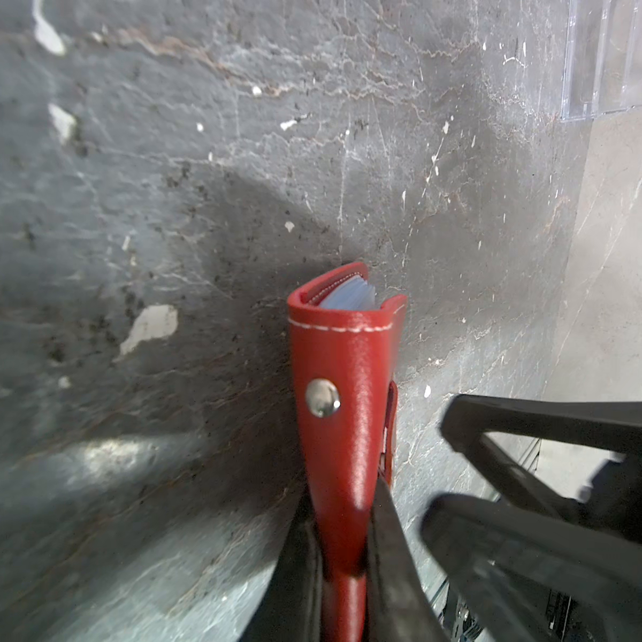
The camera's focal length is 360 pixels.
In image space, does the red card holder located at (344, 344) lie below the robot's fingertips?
no
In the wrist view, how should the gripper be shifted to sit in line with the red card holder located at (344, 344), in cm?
0.1 cm right, 5.2 cm up
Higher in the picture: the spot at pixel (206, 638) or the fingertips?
the fingertips
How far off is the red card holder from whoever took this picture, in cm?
6.6 cm
